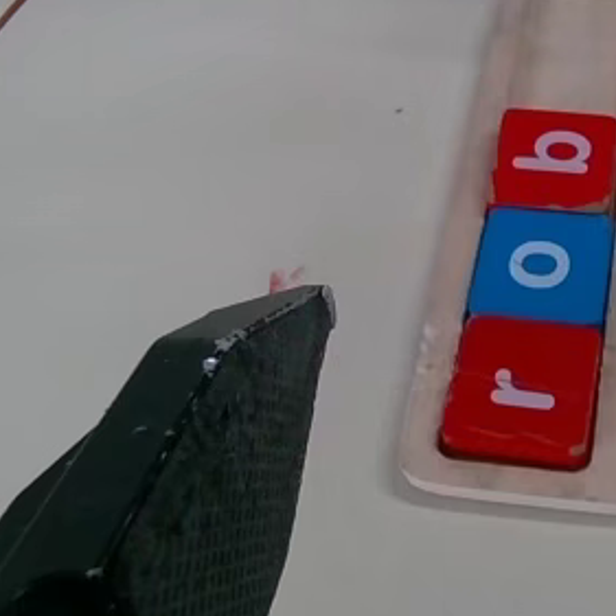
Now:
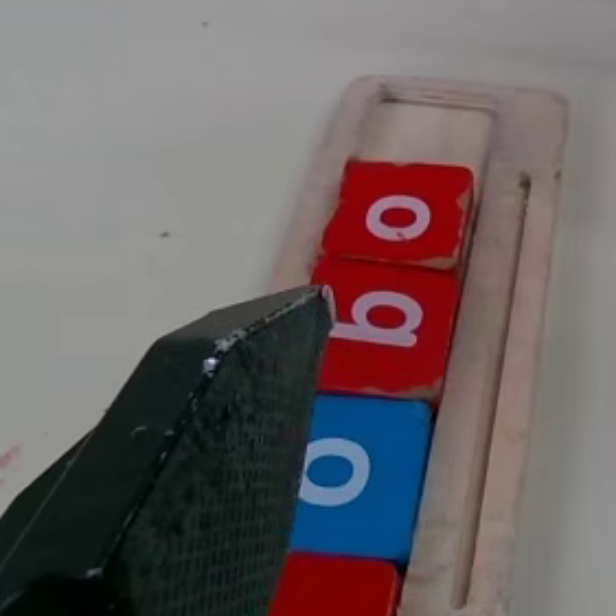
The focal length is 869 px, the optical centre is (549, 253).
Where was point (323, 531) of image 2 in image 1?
[539, 306]
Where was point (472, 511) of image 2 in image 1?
out of view
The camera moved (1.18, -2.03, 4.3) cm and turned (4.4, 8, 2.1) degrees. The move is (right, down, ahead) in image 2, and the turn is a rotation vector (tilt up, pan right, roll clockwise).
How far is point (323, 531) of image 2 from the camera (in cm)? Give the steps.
Same point in image 1: (539, 306)
Lens distortion: small
Without the rotation = (539, 306) rotated by (-4.4, -8, -2.1) degrees = (419, 377)
Shift in y = 377 - 531 = -154 px
Pixels from centre = 377 - 253 = 124 px
Depth = (focal length * move down - pixels from centre * move ahead) / shift = (869 * (-2.03) - 124 * 4.3) / (-154) = (-1764.07 - 533.2) / (-154) = -2297.27 / (-154) = 14.9 cm
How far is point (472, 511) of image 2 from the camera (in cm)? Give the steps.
Same point in image 1: out of view, so can't triangulate
Depth ~ 15.6 cm
